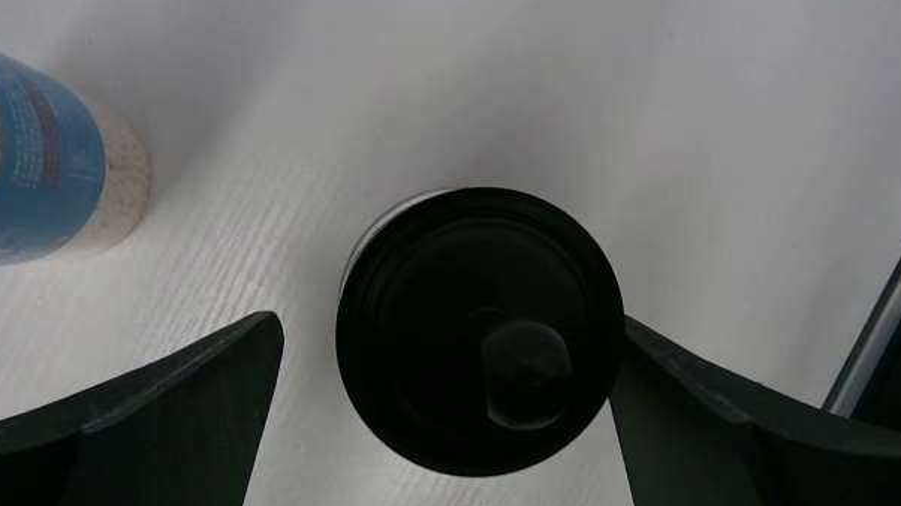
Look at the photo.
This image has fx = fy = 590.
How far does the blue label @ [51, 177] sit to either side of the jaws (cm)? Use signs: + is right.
-9.4
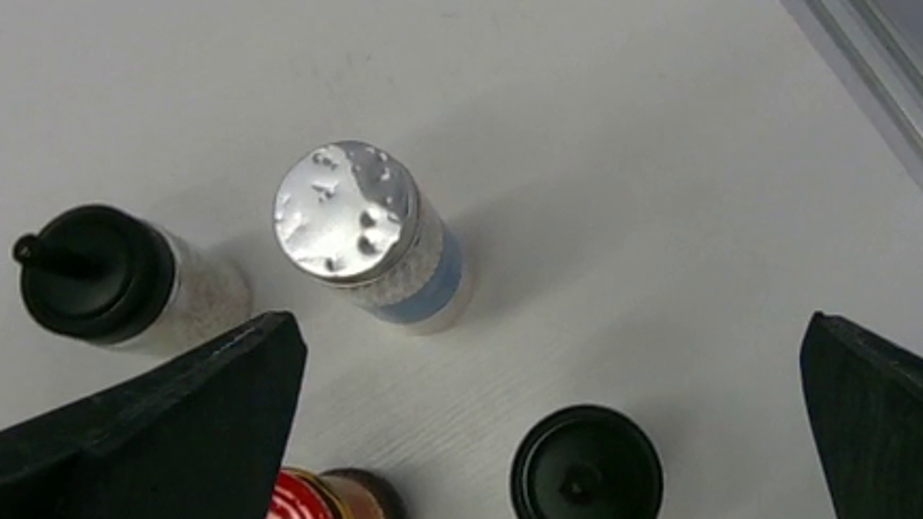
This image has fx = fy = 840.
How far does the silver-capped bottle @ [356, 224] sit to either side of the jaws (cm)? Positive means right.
-7.4
